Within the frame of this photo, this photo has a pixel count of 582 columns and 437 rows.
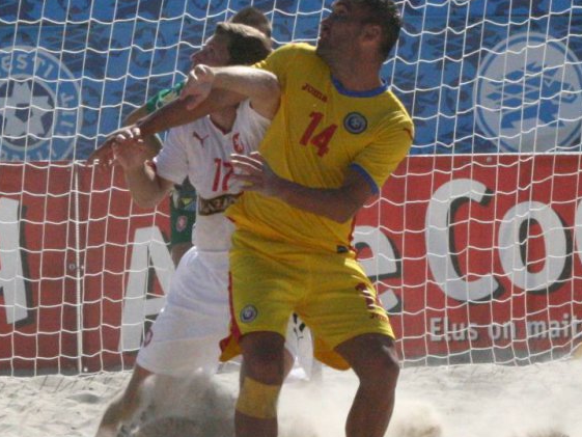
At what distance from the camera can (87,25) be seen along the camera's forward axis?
2223cm

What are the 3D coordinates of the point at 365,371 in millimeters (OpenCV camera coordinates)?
(224, 458, 7758)

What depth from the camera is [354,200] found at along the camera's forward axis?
7.68 meters

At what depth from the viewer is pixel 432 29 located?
22527mm

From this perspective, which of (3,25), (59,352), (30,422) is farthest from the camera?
(3,25)

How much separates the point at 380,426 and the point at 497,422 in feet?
12.4

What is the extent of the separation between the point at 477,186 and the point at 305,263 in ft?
31.8

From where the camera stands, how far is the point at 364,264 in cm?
1734

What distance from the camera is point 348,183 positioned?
25.4 feet

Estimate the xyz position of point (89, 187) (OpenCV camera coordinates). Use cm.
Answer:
(-133, -21, 1713)

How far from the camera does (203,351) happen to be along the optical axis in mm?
8991

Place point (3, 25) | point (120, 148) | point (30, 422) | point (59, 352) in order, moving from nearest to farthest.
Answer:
point (120, 148), point (30, 422), point (59, 352), point (3, 25)

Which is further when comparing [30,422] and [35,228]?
[35,228]

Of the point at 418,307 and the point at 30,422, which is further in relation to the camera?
the point at 418,307

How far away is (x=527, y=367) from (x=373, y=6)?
870 cm

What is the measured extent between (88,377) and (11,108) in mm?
4961

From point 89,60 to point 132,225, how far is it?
5442 millimetres

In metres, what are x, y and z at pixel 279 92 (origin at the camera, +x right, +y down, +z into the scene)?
(-0.03, -0.38, 7.86)

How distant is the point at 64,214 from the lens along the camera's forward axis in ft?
55.9

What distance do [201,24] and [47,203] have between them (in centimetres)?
520

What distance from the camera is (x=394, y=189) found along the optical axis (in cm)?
1750

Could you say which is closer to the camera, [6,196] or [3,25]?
[6,196]

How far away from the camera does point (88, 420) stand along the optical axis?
42.8ft
